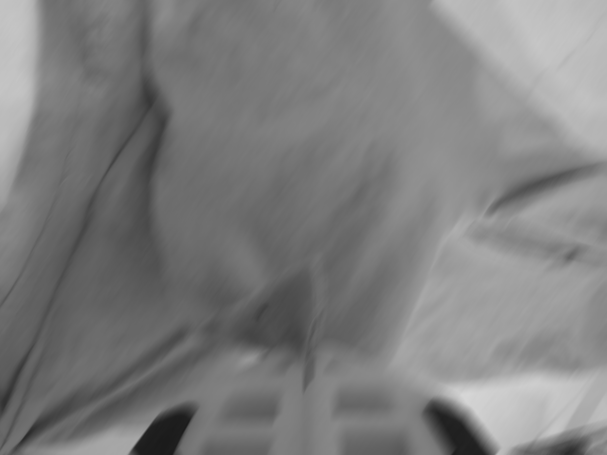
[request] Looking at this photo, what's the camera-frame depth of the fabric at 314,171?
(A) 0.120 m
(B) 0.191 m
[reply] B
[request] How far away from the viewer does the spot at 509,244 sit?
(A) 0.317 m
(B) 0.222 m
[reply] A
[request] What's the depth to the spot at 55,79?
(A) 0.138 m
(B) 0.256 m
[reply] A
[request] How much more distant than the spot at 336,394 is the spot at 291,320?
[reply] 0.026 m
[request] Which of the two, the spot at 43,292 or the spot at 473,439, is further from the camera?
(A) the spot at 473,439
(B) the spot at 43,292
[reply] B
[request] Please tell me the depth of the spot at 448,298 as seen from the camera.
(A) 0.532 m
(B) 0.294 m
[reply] B
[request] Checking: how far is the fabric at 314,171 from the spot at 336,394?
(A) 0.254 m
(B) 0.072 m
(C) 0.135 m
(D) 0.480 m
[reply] C
